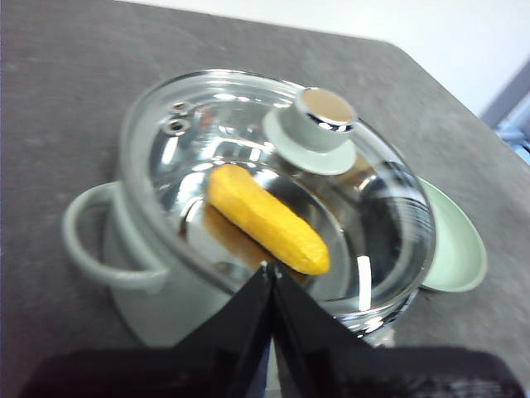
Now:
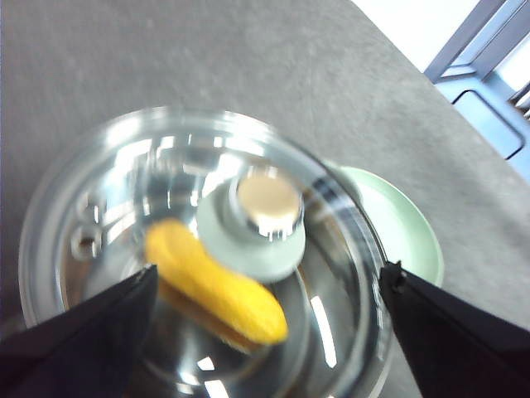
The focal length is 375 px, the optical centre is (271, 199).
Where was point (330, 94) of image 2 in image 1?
[378, 115]
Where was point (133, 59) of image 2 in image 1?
[207, 68]
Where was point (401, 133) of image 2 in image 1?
[446, 153]
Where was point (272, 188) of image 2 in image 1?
[332, 99]
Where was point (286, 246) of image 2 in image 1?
[339, 152]
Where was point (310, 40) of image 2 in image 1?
[361, 72]
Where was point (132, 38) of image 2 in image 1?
[208, 54]
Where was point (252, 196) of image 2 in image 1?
[313, 102]
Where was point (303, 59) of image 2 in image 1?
[353, 85]
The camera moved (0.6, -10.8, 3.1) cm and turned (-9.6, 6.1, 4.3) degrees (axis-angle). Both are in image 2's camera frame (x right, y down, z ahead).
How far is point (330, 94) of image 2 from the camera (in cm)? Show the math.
Match in image 1: (378, 115)
Lens distortion: small
With the camera's turn undone = (378, 115) rotated by (9.6, -6.1, -4.3) degrees = (331, 42)
Shift in y = 42 - 94 = -52 px
Pixels from centre = 42 - 199 = -157 px
Depth = (focal length · move down - pixels from centre · move ahead) / shift = (375 · (-10.8) - (-157) · 3.1) / (-52) = (-4050 - (-486.7)) / (-52) = -3563.3 / (-52) = 68.5 cm
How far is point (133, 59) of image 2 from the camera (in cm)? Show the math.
Match in image 1: (207, 68)
Lens distortion: small
With the camera's turn undone = (207, 68) rotated by (9.6, -6.1, -4.3) degrees = (145, -5)
Shift in y = -5 - 59 = -64 px
Pixels from centre = -5 - 199 = -204 px
Depth = (focal length · move down - pixels from centre · move ahead) / shift = (375 · (-10.8) - (-204) · 3.1) / (-64) = (-4050 - (-632.4)) / (-64) = -3417.6 / (-64) = 53.4 cm
